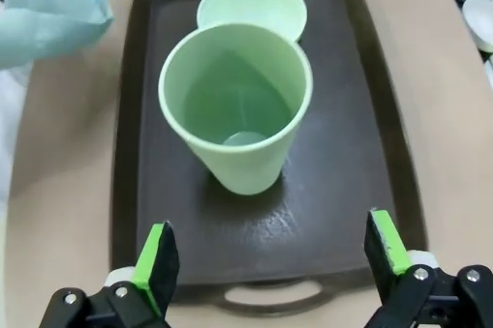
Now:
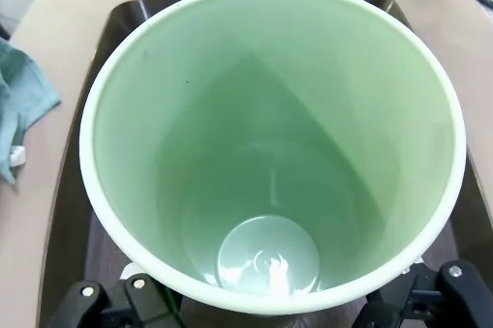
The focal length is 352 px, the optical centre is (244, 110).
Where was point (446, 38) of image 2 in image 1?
out of view
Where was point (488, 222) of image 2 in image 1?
[405, 135]
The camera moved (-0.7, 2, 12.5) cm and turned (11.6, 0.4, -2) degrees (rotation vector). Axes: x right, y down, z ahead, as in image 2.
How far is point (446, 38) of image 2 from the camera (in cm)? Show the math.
In image 1: out of view, so can't triangulate
Depth ≈ 33.7 cm
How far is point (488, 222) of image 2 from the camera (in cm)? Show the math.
In image 1: (405, 135)
Lens distortion: too large to triangulate
Depth ≈ 18.4 cm
